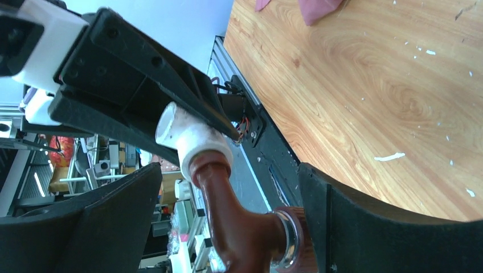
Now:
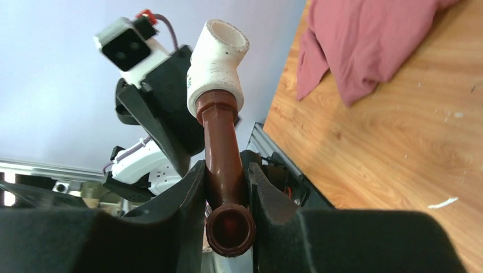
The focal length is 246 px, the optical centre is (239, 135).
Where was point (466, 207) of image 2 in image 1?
[410, 165]
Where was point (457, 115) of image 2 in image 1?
[429, 52]
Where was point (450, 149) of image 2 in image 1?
[410, 96]
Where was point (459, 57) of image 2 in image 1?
out of view
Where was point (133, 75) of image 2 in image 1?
moved
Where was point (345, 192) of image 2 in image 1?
[299, 130]
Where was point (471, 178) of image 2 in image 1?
[424, 134]
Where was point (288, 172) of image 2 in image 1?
[246, 101]
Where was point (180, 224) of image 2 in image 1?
on the gripper
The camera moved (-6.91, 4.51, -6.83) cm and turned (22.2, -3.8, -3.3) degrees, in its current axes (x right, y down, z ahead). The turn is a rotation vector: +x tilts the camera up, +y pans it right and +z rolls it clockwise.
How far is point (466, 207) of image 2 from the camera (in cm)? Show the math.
Match in image 1: (410, 165)
Lens distortion: small
With the camera's turn undone = (410, 165) rotated by (-22.2, 3.8, 3.3) degrees = (459, 291)
Disparity in y = 291 - 207 = 84 px
Pixels from centre = 291 - 135 = 156 px
Depth = (focal length * move down - pixels from centre * move ahead) / disparity = (246 * 4.51 - 156 * (-6.83)) / 84 = (1109.46 - (-1065.48)) / 84 = 2174.94 / 84 = 25.9 cm
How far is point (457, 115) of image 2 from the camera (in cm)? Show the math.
Match in image 1: (429, 52)
Lens distortion: small
With the camera's turn undone = (429, 52) rotated by (-22.2, 3.8, 3.3) degrees = (449, 160)
Disparity in y = 160 - 115 = 45 px
Pixels from centre = 160 - 135 = 25 px
Depth = (focal length * move down - pixels from centre * move ahead) / disparity = (246 * 4.51 - 25 * (-6.83)) / 45 = (1109.46 - (-170.75)) / 45 = 1280.21 / 45 = 28.4 cm
